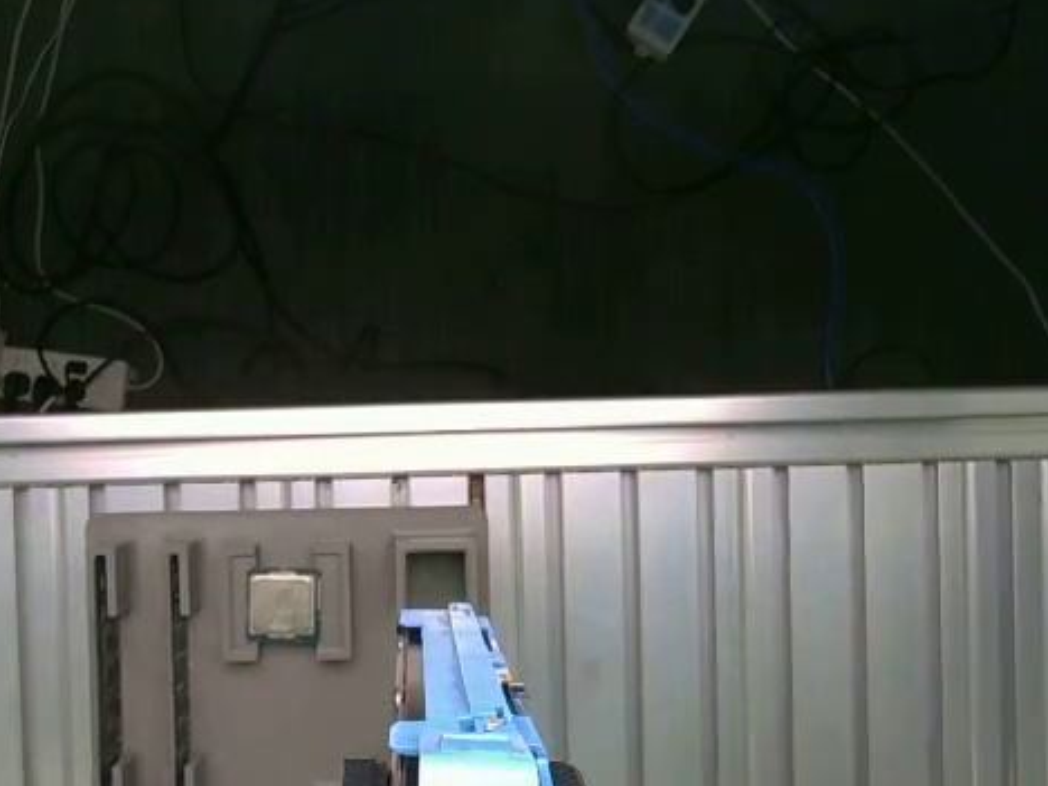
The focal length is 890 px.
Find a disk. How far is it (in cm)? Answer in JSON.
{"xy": [464, 699], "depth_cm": 16.6}
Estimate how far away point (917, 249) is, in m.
1.295
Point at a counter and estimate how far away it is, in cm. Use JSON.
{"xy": [822, 625], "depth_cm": 46.1}
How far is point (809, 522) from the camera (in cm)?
46.1
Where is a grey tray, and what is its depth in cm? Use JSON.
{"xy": [285, 784], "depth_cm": 45.4}
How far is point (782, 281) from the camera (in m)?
1.296
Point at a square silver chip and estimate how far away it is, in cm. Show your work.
Location: (285, 607)
Opposite edges: (249, 606), (316, 606)
Size in pixels = 316 − 249 = 67 px
True size ≈ 3.4 cm
Depth = focal length × true size ÷ size in pixels = 890 × 3.4 ÷ 67 = 45.2 cm
